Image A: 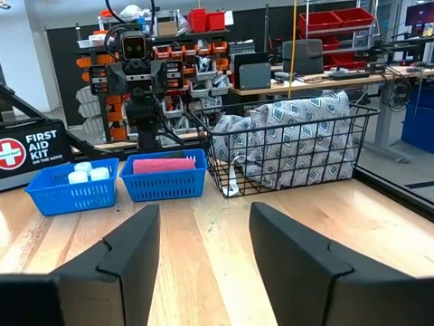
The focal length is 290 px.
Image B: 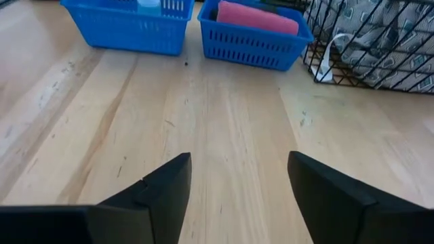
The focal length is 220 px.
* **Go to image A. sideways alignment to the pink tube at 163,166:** 4 cm to the left
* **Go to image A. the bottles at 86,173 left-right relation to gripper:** Left
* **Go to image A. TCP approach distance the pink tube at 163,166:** 37 cm
